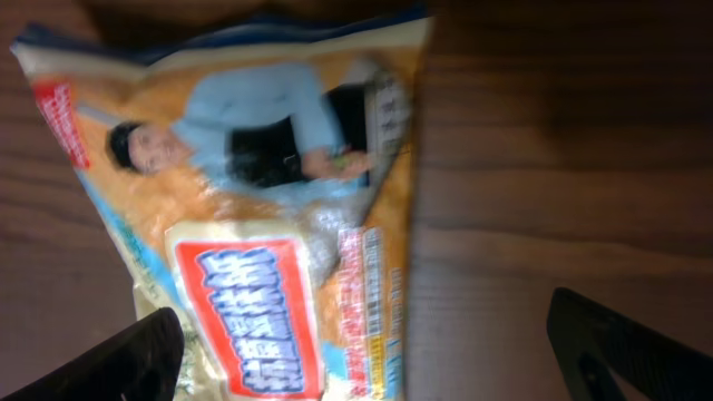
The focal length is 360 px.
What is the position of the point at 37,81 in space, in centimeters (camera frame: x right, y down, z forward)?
(-9.6, -3.5, 10.8)

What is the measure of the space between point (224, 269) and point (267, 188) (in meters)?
0.036

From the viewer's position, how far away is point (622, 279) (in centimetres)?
14.8

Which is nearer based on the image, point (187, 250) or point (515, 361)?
point (187, 250)

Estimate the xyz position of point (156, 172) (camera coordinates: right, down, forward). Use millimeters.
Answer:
(-62, -8, 113)

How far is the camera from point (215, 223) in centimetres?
11.7

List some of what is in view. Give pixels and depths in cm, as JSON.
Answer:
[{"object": "bag", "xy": [256, 223], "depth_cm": 11.5}]

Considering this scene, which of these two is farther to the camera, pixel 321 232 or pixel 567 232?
pixel 567 232

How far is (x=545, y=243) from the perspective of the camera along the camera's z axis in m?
0.147

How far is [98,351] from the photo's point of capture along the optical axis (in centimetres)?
7.2

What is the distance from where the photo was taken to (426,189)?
0.476 feet

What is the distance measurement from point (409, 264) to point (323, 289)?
48mm

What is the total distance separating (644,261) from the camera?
144mm

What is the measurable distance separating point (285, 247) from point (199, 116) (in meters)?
0.048

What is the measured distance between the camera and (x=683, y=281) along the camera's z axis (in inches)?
5.72

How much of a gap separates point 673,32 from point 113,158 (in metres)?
0.184

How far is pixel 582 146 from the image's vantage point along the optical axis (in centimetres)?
13.2

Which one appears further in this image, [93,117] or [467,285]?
[467,285]
